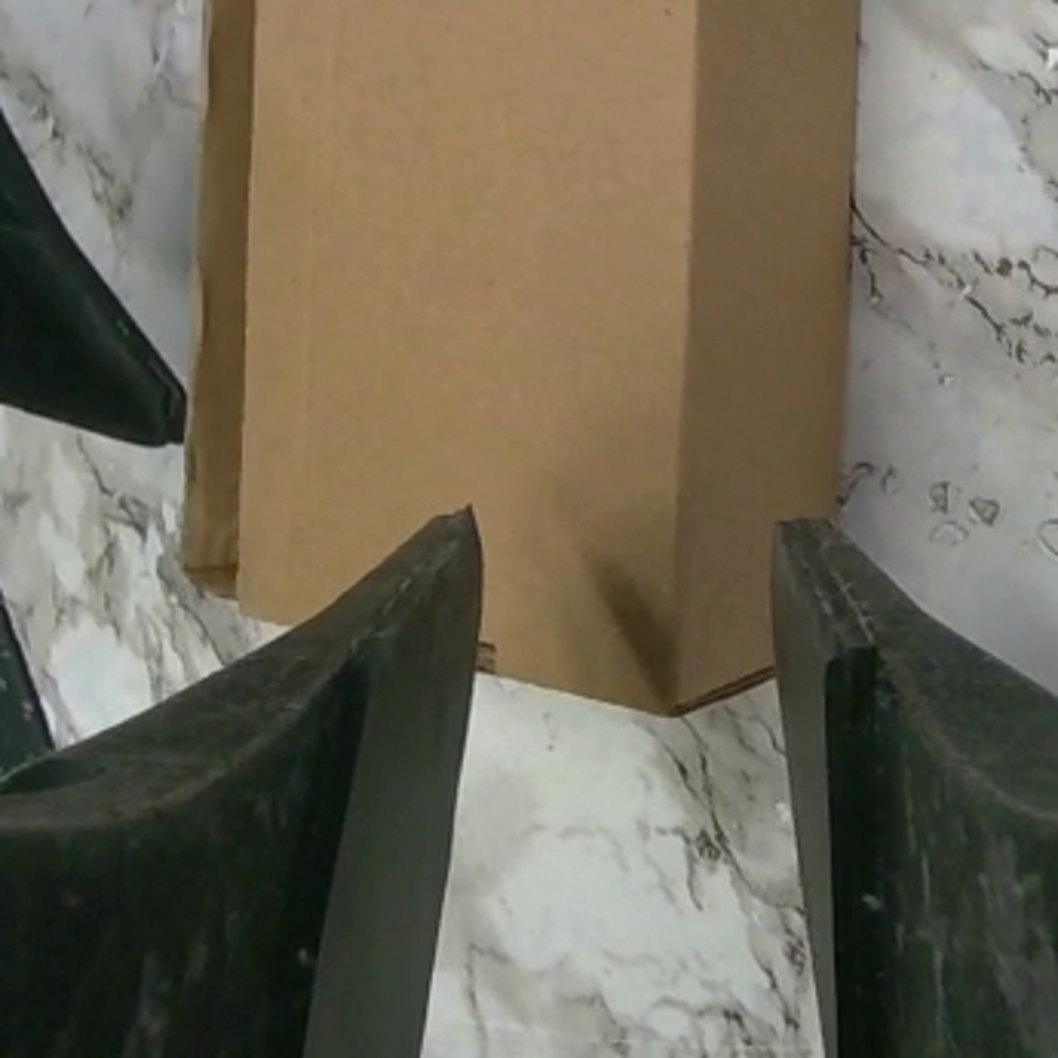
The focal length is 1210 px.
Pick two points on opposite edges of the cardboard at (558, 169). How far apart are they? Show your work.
Actual span ~ 11.2 cm
Endpoints: (205, 155), (849, 182)
Apparent span = sqrt((849 - 205)**2 + (182 - 155)**2) = 645 px
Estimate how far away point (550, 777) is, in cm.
23.6
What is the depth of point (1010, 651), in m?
0.186
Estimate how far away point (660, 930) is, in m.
0.222
